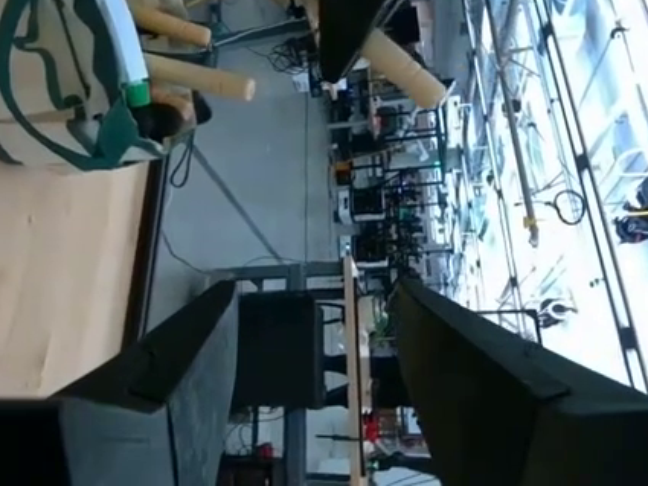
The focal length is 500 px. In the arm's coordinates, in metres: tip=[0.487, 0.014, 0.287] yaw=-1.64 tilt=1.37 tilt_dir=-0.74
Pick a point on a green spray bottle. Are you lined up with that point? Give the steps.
Green spray bottle: at (113, 22)
Where the gripper would land if it went straight down: left of the image
Offset right in the image: about 0.058 m
Offset up in the image: about 0.213 m
Image right, in the arm's axes = (cos(yaw), sin(yaw)) = (cos(-1.64), sin(-1.64)) = (-0.069, -0.998)
Image up, in the arm's axes = (-sin(yaw), cos(yaw)) = (0.998, -0.069)
Move = offset right * image right + offset up * image up = 0.058 * (-0.069, -0.998) + 0.213 * (0.998, -0.069) = (0.209, -0.073) m
Target = tip + move = (0.487, 0.014) + (0.209, -0.073) = (0.696, -0.059) m
Length of the move = sqrt(0.209^2 + (-0.073)^2) = 0.221 m
Lined up (within 0.02 m)? 0.221 >= 0.02, so no
